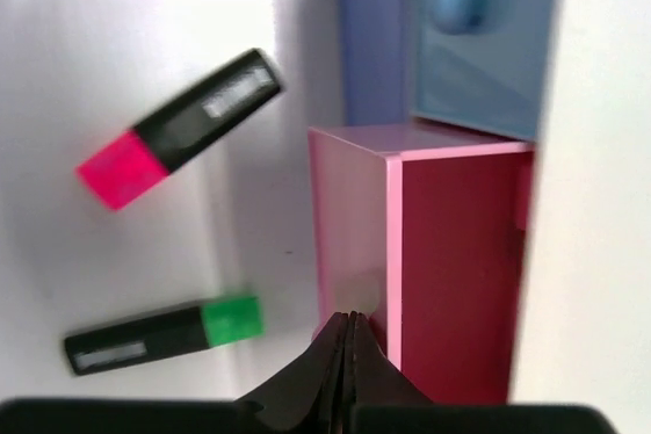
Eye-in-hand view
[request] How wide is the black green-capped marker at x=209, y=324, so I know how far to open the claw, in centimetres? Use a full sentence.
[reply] The real width of the black green-capped marker at x=209, y=324 is roughly 2.5 centimetres.
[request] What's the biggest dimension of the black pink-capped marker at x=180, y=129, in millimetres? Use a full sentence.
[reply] At its longest, the black pink-capped marker at x=180, y=129 measures roughly 103 millimetres.
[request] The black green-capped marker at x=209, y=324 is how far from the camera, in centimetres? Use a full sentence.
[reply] The range from the camera to the black green-capped marker at x=209, y=324 is 25.8 centimetres.
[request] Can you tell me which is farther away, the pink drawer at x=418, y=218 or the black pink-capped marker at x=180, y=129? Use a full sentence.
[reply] In terms of distance to the camera, between the pink drawer at x=418, y=218 and the black pink-capped marker at x=180, y=129 the larger belongs to the black pink-capped marker.
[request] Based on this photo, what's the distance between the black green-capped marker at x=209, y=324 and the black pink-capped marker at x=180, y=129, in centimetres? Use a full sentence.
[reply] The distance of the black green-capped marker at x=209, y=324 from the black pink-capped marker at x=180, y=129 is about 10.6 centimetres.
